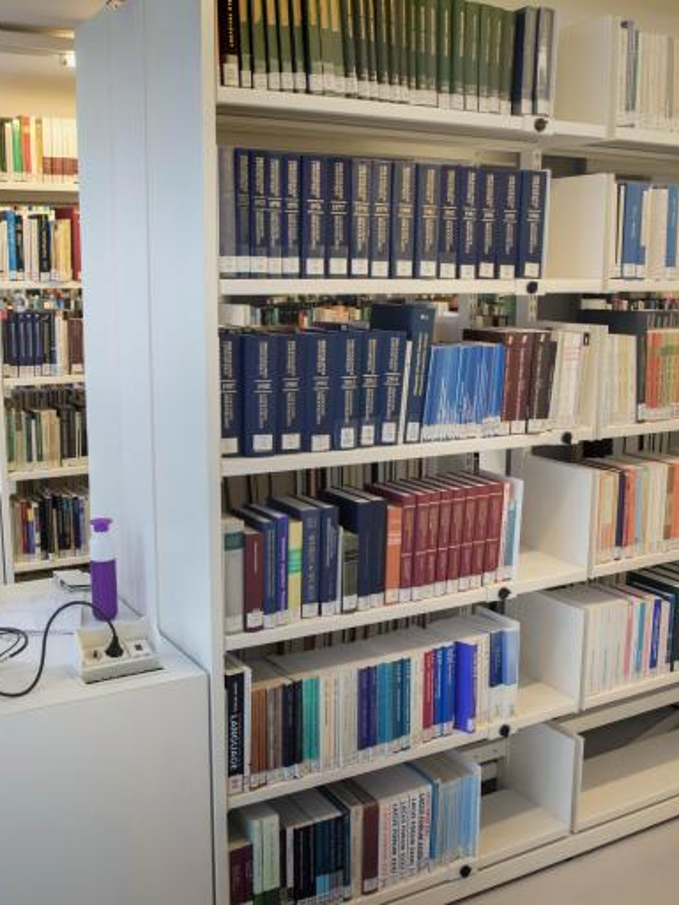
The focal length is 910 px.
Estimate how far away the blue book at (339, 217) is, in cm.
225.6
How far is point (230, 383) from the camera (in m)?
2.189
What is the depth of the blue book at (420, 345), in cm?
241.8
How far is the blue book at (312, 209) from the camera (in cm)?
222.3
